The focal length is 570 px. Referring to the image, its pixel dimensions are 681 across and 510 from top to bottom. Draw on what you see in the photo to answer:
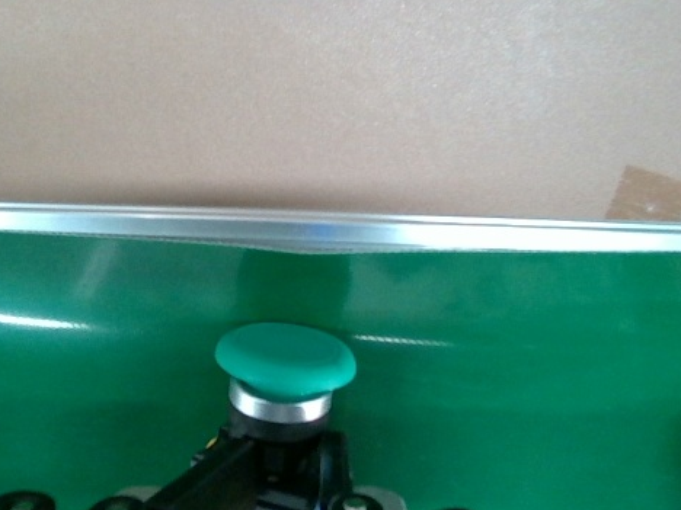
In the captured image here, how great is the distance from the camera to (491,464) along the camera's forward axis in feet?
0.698

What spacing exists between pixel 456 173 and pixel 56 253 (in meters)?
0.150

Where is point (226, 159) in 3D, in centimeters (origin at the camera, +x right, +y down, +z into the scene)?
(-4.5, -3.8, 22.2)

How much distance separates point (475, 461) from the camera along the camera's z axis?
8.37 inches

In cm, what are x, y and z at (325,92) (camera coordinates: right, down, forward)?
(-0.6, -6.2, 21.6)

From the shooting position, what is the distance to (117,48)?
0.697 feet

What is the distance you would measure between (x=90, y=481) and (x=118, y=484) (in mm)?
11

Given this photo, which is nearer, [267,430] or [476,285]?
[267,430]

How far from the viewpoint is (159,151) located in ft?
0.726

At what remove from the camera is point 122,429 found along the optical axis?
0.206 m

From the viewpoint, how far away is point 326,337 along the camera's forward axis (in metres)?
0.187

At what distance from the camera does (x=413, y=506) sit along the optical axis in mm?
216

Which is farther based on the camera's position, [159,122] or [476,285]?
[159,122]

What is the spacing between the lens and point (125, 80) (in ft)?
0.705

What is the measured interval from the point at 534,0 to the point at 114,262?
0.178 meters

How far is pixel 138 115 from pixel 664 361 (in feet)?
0.708
